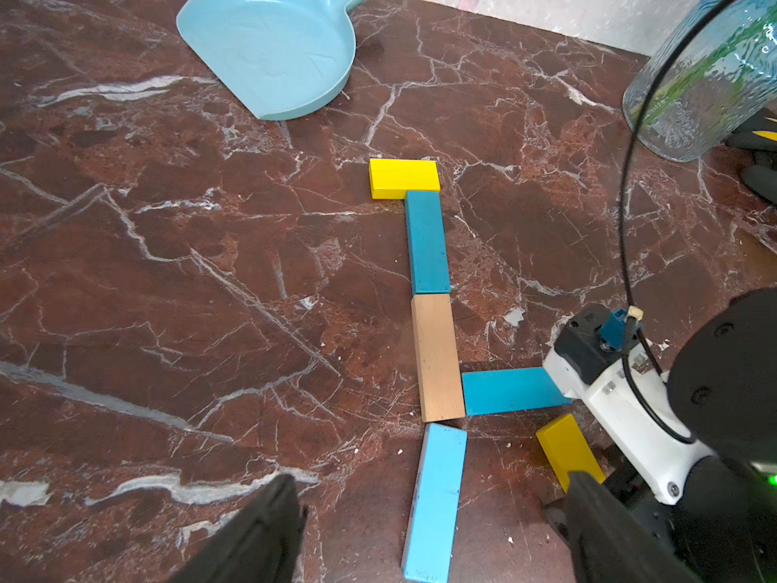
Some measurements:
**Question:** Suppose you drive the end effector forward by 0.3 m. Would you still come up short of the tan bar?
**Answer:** No

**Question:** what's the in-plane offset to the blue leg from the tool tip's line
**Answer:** Right by 0.003 m / down by 0.126 m

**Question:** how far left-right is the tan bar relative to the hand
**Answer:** Right by 0.006 m

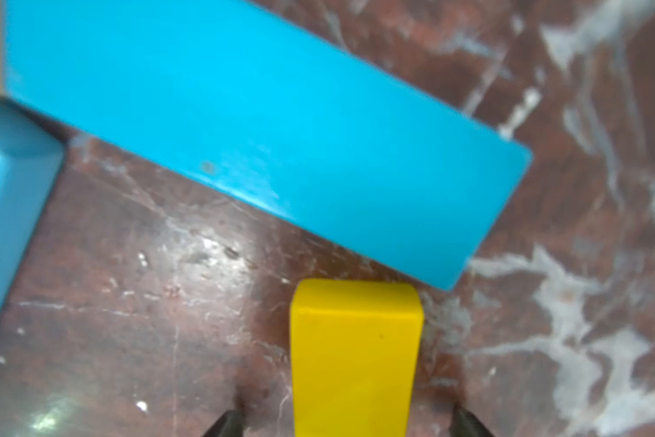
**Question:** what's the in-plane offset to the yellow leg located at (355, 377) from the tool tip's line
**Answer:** Right by 0.002 m / up by 0.031 m

